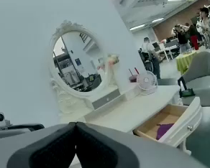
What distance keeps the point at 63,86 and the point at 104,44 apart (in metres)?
0.55

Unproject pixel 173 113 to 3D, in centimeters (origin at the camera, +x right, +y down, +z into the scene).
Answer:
(48.2, 21.2, 73.6)

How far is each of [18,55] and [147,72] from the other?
41.85 inches

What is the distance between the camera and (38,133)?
7.6cm

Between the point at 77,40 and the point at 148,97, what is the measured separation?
2.555 feet

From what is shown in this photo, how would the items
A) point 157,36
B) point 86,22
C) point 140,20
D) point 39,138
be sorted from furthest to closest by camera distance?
1. point 157,36
2. point 140,20
3. point 86,22
4. point 39,138

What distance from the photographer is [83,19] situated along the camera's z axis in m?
0.92

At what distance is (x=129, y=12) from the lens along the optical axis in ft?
11.85

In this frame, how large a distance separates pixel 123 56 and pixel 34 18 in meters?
0.94

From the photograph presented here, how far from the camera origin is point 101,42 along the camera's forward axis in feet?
3.18

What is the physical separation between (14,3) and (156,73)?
420.7 centimetres

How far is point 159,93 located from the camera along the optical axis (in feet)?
2.73

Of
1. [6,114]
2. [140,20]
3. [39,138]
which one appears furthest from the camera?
[140,20]

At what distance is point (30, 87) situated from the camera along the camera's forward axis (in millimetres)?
711

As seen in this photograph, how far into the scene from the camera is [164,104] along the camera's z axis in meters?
0.69

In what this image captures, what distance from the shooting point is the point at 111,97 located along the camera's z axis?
83.1 cm

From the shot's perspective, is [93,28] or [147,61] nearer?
[93,28]

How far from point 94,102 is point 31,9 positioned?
3.302 ft

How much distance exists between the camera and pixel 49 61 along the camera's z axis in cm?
77.4

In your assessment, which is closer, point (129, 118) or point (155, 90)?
point (129, 118)

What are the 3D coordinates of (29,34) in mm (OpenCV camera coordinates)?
(-616, -411, 700)

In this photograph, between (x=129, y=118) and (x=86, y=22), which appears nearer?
(x=129, y=118)

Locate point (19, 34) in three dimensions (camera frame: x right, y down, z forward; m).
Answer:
(-0.706, -0.415, 0.658)
